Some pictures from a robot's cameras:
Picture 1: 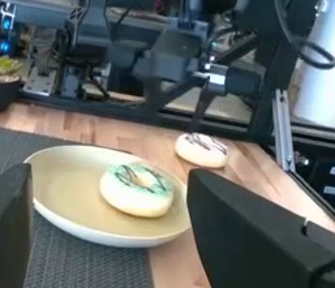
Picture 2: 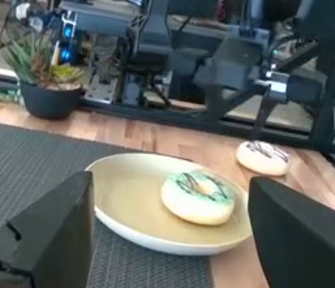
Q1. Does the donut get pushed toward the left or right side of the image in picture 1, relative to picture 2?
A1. left

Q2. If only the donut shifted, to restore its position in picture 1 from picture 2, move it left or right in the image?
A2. left

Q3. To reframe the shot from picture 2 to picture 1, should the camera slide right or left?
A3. right

